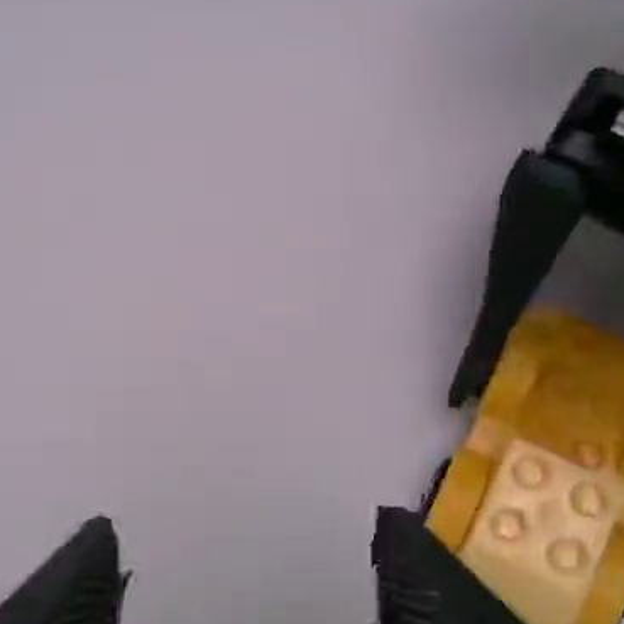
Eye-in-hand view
How far does the arm still need to advance before the fingertips are even with the pale block at pixel (545,521), in inches? Tell me briefly.
Approximately 2.6 inches.
How far to the side of the end effector does the pale block at pixel (545,521) lie, in inches? Answer in a sentence.
My estimate is 3.2 inches right.
